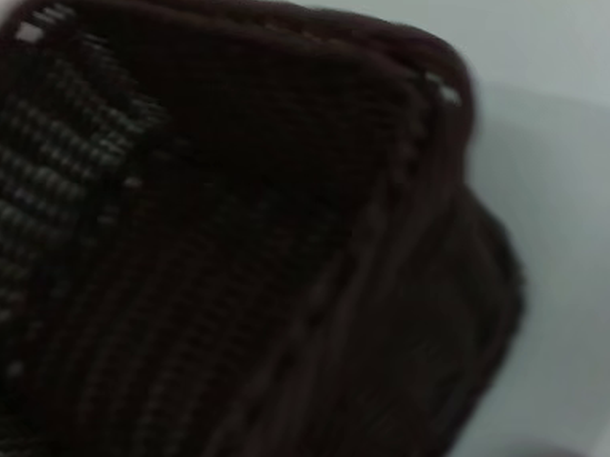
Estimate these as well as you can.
* **farther from lens, the spot at pixel <10, 355> or the spot at pixel <257, 261>:** the spot at pixel <10, 355>
* **farther from lens, the spot at pixel <228, 164> or the spot at pixel <241, 406>:** the spot at pixel <228, 164>
* **farther from lens, the spot at pixel <432, 274> or the spot at pixel <16, 333>:** the spot at pixel <16, 333>
* **distance camera to the spot at pixel <104, 153>:** 18.1 in
* **the spot at pixel <104, 153> / the spot at pixel <10, 355> distance:** 4.0 in
* **the spot at pixel <16, 333> ↔ the spot at pixel <257, 261> distance:** 5.3 in
